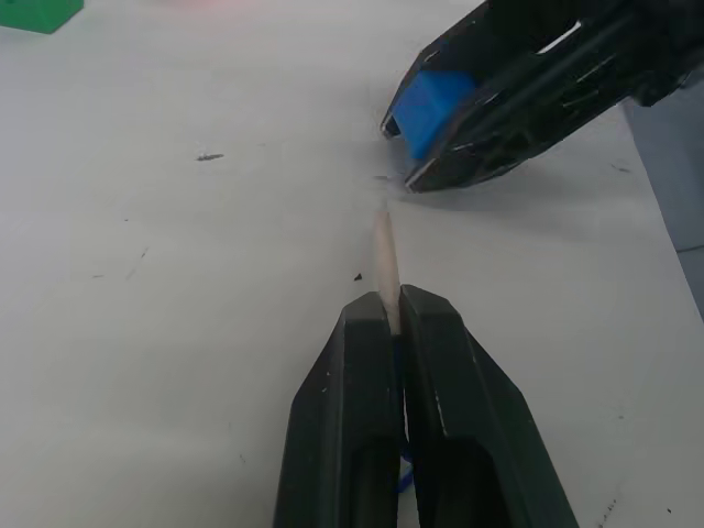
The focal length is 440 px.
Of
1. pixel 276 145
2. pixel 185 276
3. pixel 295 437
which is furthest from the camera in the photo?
pixel 276 145

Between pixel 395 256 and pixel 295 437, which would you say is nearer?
pixel 295 437

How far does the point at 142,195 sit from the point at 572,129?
0.130 metres

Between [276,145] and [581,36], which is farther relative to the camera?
[276,145]

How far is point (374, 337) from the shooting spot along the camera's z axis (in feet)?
0.239

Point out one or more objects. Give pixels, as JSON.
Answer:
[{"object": "lace", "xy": [385, 259]}]

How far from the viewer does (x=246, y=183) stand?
14.1 centimetres

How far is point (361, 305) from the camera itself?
0.287 feet

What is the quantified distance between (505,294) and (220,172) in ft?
0.321

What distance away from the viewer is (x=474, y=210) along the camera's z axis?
0.468 ft

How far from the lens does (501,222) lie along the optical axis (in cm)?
14.0

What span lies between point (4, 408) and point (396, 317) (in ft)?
0.291

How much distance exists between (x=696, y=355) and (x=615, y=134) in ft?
0.331

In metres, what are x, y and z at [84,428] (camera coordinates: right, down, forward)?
(-0.059, 0.036, 0.093)

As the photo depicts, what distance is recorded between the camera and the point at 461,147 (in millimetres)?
125

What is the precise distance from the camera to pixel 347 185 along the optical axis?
14.5 centimetres

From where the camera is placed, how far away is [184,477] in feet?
0.291

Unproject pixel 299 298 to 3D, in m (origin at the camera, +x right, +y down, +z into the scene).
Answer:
(-0.014, 0.010, 0.116)
